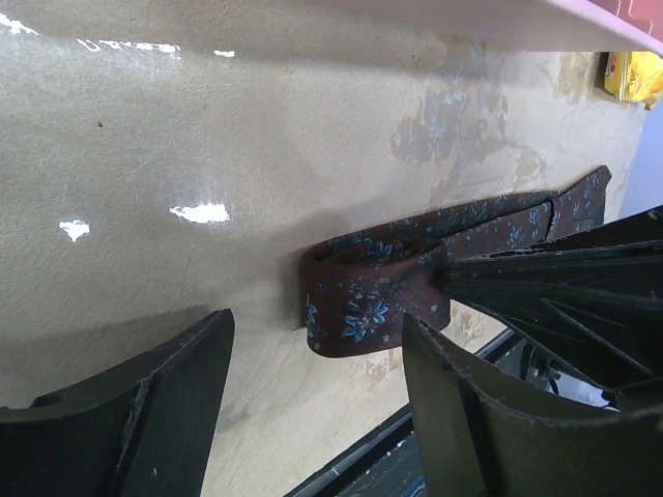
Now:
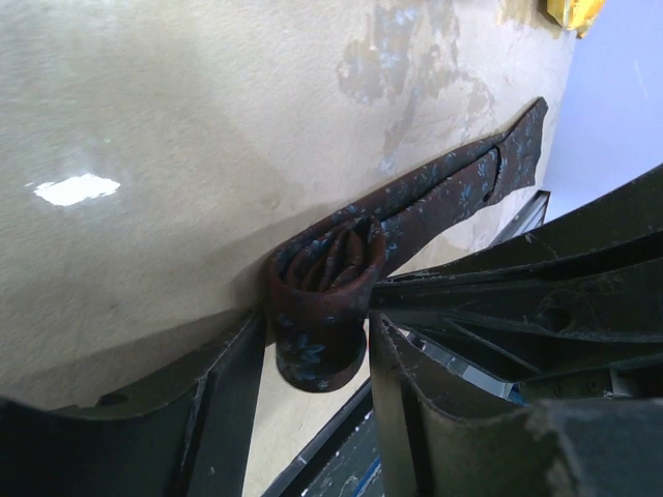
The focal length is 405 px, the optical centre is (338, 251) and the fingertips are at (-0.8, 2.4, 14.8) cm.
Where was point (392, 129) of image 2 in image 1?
[437, 187]
